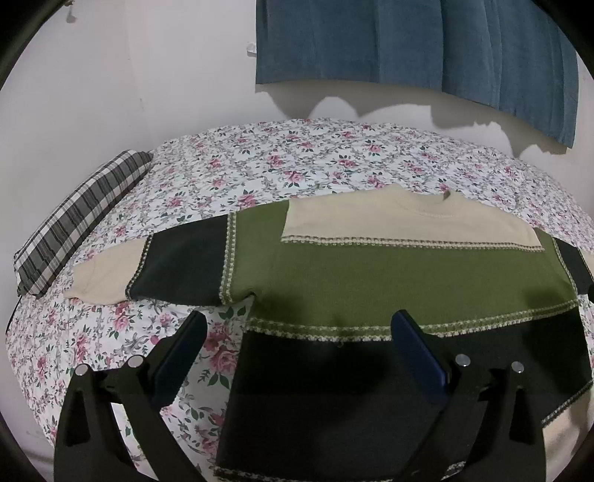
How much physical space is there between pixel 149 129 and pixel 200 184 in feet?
2.457

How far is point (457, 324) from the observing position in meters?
0.170

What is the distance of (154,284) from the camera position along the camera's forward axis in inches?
8.63

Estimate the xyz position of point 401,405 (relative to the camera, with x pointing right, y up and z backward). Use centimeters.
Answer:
(7.5, -11.6, -12.7)

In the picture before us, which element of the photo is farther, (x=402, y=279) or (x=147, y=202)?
(x=147, y=202)

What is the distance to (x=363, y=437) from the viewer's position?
11.4 cm

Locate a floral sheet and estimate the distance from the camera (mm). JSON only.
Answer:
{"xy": [297, 167], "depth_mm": 437}

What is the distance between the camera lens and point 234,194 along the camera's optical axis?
0.376 meters

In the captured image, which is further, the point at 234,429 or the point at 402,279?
the point at 402,279

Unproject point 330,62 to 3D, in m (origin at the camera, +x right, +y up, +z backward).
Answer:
(0.090, 0.546, -0.491)

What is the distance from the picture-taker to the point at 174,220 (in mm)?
335

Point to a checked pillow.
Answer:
(77, 222)

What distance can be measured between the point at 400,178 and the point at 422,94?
0.524 metres

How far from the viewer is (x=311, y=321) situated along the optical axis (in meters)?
0.189

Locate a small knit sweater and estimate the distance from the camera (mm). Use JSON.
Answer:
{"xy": [371, 274], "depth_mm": 225}

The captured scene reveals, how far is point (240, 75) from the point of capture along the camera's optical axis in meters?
0.625

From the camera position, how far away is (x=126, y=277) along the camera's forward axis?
24.0cm

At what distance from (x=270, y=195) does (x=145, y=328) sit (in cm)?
26.9

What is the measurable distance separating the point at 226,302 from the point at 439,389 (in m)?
0.194

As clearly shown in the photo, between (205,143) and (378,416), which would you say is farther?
(205,143)
